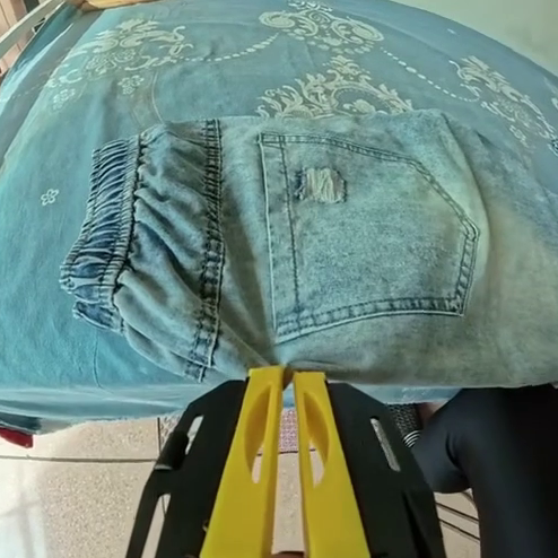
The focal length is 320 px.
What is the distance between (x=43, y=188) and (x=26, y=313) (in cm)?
17.5

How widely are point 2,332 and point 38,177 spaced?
214 millimetres

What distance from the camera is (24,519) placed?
0.61 m

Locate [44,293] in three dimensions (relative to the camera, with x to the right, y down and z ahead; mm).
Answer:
(-246, -2, 285)

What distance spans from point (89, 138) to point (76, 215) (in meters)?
0.14

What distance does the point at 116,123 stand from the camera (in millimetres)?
403

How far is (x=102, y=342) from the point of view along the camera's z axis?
0.890 feet

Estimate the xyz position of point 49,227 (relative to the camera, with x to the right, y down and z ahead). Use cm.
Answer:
(-26.4, -7.9, 32.1)

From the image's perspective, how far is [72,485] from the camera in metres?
0.69

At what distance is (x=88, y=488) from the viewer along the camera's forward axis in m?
0.69

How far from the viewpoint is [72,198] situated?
1.113 feet

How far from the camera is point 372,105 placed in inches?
17.16

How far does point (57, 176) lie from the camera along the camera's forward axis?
0.36 meters

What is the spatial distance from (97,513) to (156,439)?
310 mm

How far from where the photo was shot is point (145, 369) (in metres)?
0.27

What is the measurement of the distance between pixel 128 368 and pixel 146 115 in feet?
1.15

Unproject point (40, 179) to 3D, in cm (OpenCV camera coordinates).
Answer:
(-31.2, -15.8, 35.6)
